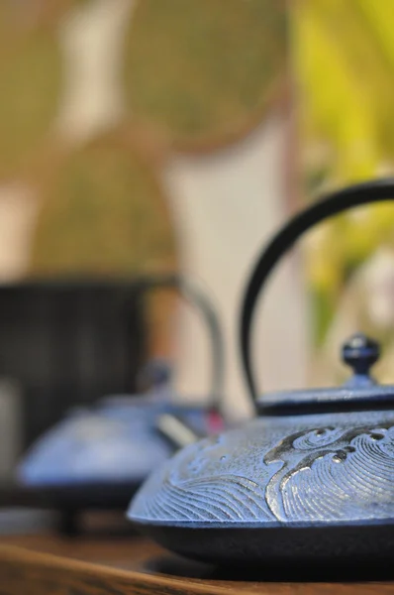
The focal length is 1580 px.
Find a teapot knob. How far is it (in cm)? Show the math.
Position in the image: (360, 353)
Endpoints: (358, 333), (362, 375)
Apparent size = √((362 − 358)² + (375 − 333)²) = 42 px
Real size ≈ 1.7 cm
Depth = focal length × real size / apparent size = 1580 × 1.7 / 42 = 64.0 cm
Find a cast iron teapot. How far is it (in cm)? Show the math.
Position in the image: (127, 425)
Endpoints: (53, 503), (220, 324)
Apparent size = √((220 − 53)² + (503 − 324)²) = 245 px
Real size ≈ 13.5 cm
Depth = focal length × real size / apparent size = 1580 × 13.5 / 245 = 87.1 cm
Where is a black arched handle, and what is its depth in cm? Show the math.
Position in the image: (208, 319)
Endpoints: (168, 275), (222, 406)
Apparent size = √((222 − 168)² + (406 − 275)²) = 142 px
Real size ≈ 8.9 cm
Depth = focal length × real size / apparent size = 1580 × 8.9 / 142 = 99.0 cm
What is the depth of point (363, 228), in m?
1.046
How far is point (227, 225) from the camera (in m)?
1.353
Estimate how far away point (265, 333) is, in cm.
125.7
